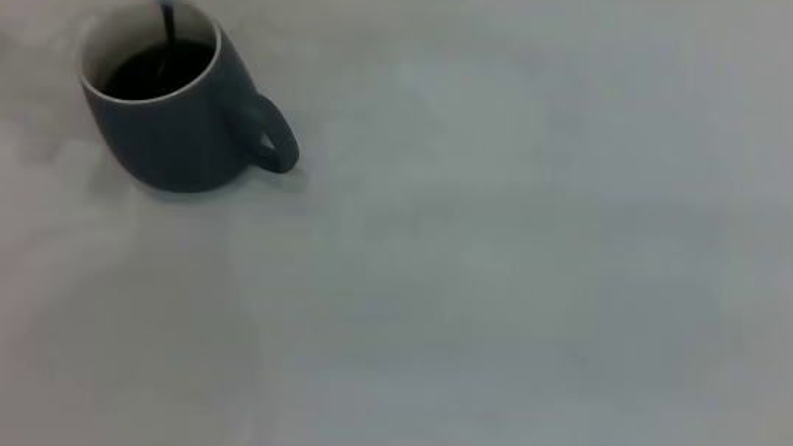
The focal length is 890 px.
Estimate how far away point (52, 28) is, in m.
0.630
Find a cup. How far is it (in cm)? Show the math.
Position in the image: (187, 139)
Endpoints: (114, 152), (242, 63)
Apparent size = √((242 − 114)² + (152 − 63)²) = 156 px
Physical size ≈ 9.1 cm
Distance = focal length × physical size ÷ apparent size = 890 × 9.1 ÷ 156 = 51.9 cm
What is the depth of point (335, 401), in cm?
49.5
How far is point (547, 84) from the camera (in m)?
0.604
